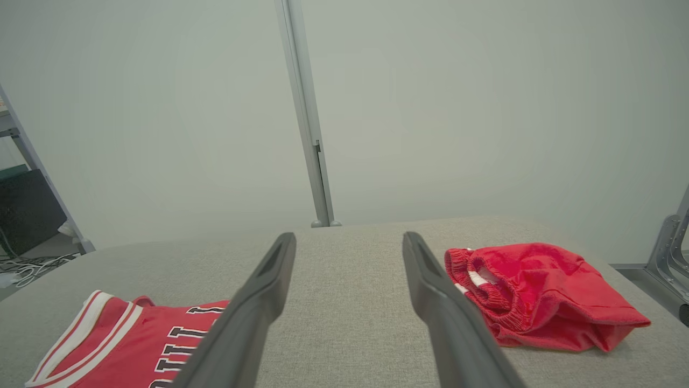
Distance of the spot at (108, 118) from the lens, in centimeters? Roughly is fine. 83 centimeters
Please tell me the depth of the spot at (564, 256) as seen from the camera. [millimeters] 307 millimeters
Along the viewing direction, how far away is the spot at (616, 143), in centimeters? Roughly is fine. 67 centimeters
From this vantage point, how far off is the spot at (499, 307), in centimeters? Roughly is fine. 28 centimeters
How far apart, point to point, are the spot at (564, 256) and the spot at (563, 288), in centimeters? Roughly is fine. 8 centimeters
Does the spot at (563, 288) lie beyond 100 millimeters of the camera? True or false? true
